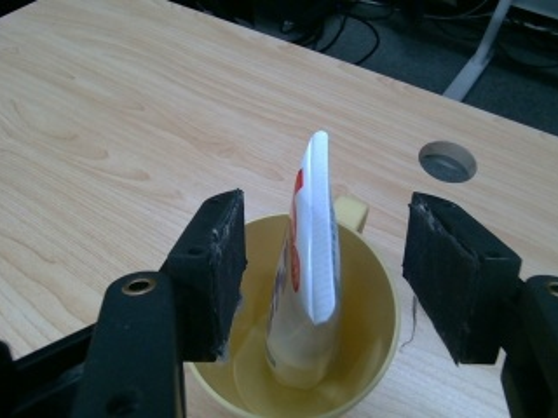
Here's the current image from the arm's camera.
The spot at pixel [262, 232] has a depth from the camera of 17.6cm.
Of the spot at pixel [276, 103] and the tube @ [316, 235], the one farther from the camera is the spot at pixel [276, 103].
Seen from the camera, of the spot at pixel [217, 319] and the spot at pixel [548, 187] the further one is the spot at pixel [548, 187].
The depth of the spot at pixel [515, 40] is 159.2cm.
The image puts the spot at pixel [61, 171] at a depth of 32.8cm.
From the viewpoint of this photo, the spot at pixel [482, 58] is 141.5cm away.
